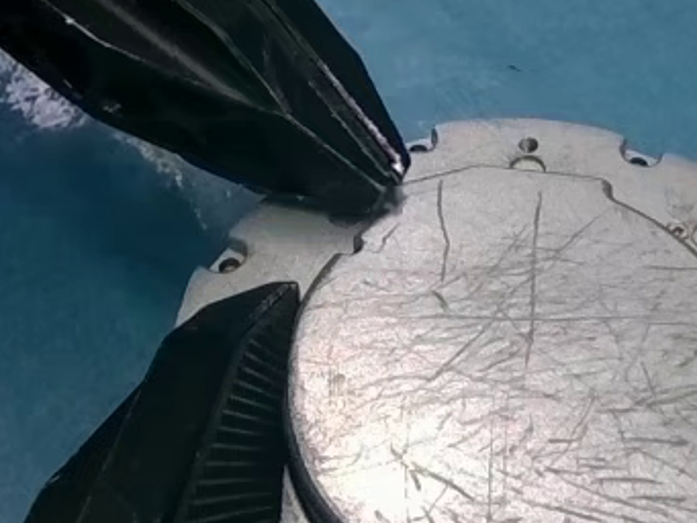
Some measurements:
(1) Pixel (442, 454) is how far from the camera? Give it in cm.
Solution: 8.7 centimetres
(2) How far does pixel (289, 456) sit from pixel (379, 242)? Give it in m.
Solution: 0.030 metres
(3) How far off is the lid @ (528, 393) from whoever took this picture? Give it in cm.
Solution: 9.0 centimetres
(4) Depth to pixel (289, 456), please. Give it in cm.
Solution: 9.1 centimetres
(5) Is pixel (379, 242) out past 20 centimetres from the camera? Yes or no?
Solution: no
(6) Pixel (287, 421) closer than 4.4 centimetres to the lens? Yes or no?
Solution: no
